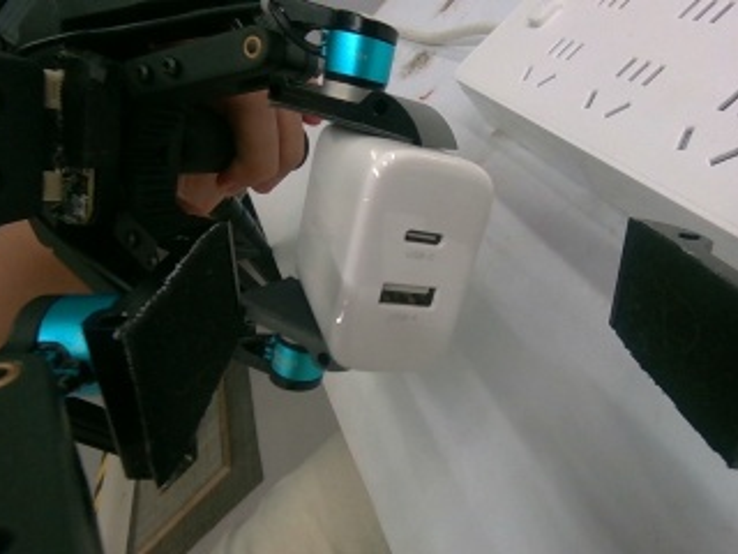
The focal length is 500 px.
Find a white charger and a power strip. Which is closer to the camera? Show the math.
White charger: at (400, 197), depth ≈ 9.4 cm
Power strip: at (690, 102), depth ≈ 13.7 cm
Compare the depths: 9.4 < 13.7
Closer: white charger
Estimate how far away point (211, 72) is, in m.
0.12
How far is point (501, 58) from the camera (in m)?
0.22
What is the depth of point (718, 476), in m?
0.11
